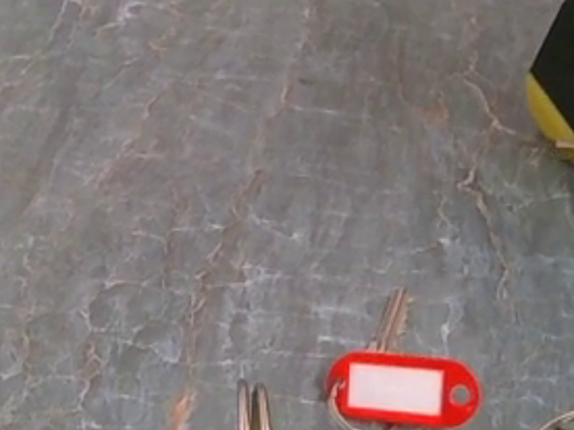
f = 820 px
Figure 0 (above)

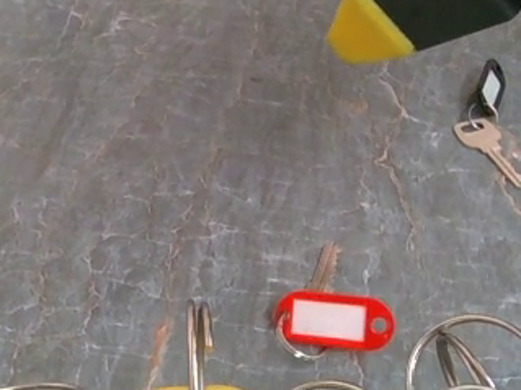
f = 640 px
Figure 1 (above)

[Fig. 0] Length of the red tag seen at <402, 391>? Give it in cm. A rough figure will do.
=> 5 cm
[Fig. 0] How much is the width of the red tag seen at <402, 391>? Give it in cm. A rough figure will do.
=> 2 cm
